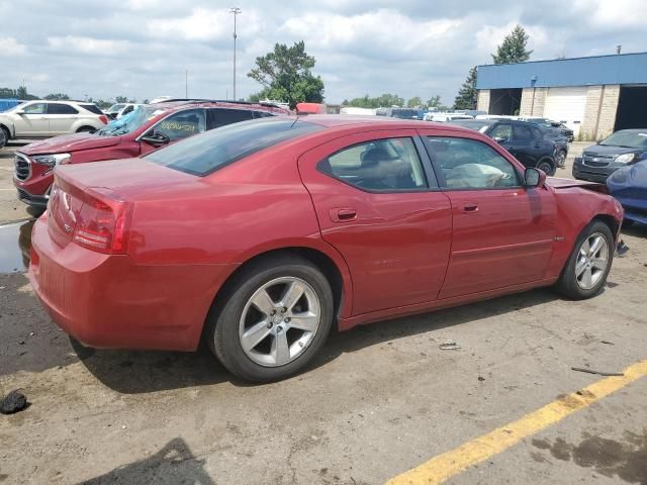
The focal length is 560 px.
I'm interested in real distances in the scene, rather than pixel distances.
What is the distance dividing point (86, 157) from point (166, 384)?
5.07m

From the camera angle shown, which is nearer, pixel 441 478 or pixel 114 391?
pixel 441 478

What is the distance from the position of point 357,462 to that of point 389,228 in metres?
1.47

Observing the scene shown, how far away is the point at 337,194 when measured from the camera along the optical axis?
341cm

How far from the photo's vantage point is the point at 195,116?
27.6ft

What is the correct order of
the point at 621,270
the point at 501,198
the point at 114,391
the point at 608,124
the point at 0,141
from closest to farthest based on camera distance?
the point at 114,391 → the point at 501,198 → the point at 621,270 → the point at 0,141 → the point at 608,124

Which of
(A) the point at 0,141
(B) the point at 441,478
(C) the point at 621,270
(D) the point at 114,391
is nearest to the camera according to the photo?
(B) the point at 441,478

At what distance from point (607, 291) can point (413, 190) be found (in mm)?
2862

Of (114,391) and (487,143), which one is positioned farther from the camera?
(487,143)

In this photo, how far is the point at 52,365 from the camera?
11.3 ft

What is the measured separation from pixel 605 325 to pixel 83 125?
19278mm

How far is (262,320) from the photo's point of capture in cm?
325

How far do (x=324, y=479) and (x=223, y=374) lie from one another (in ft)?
3.72

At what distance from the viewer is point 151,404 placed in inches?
120

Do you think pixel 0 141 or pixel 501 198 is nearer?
pixel 501 198

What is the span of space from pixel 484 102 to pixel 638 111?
40.8 feet

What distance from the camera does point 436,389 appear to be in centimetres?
336

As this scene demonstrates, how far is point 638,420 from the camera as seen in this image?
312 cm

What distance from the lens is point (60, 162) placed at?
729cm

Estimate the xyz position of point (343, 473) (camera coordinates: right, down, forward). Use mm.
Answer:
(89, 1043, 2549)

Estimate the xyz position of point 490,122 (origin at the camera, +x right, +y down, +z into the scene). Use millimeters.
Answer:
(4021, -2879, 13562)

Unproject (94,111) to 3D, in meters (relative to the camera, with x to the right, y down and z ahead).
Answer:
(-8.63, -4.93, 21.27)

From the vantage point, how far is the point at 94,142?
7516 millimetres
